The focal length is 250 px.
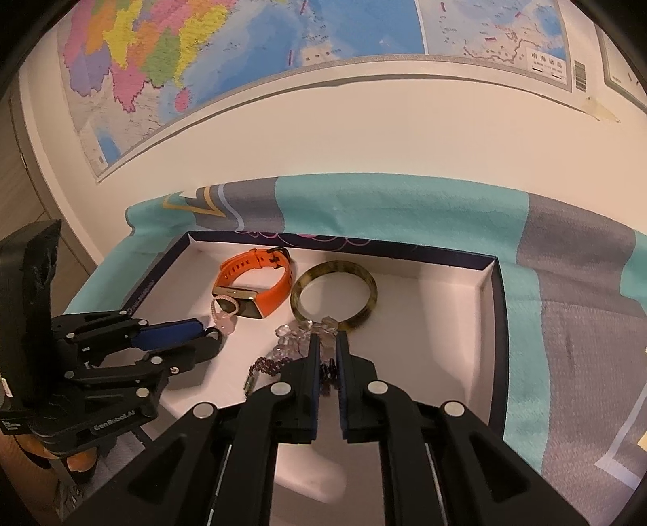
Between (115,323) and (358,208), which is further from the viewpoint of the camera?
(358,208)

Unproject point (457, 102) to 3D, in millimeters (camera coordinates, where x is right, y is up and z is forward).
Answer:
(108, 144, 141)

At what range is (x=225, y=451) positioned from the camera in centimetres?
6.3

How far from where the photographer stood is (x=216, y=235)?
9.23 inches

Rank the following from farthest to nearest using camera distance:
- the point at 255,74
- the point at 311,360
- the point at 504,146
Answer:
the point at 255,74 → the point at 504,146 → the point at 311,360

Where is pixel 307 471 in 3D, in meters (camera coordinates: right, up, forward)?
(-0.010, -0.103, 0.104)

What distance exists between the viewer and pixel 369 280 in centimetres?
17.4

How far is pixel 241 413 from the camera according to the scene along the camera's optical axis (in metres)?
0.065

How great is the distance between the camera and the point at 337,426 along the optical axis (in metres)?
0.119

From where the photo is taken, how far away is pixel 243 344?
16.8cm

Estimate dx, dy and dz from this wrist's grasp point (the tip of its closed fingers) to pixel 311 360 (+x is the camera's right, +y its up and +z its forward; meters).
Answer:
(-0.006, 0.004, -0.034)

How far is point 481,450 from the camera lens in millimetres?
48

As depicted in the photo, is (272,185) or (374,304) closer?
(374,304)

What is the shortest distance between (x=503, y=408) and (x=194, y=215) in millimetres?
415

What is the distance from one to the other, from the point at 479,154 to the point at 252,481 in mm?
249

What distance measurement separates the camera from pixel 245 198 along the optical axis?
0.275m

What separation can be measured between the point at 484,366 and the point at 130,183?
62.9cm

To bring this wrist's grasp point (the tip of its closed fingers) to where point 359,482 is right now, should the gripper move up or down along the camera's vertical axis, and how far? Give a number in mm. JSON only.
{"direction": "down", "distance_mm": 68}

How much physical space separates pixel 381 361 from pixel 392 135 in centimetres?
18.4

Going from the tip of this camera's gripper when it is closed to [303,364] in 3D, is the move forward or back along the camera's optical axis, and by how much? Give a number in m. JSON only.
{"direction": "back", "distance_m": 0.035}

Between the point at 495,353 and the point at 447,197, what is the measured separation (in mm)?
140

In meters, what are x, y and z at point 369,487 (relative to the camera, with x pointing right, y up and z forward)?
(0.023, -0.106, 0.092)

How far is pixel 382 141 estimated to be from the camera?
194mm

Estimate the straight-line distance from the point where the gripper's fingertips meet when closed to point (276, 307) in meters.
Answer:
0.067

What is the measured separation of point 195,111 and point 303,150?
0.158 m

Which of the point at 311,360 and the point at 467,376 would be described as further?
the point at 467,376

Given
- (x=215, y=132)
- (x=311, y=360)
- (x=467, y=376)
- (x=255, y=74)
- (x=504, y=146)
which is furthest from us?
(x=215, y=132)
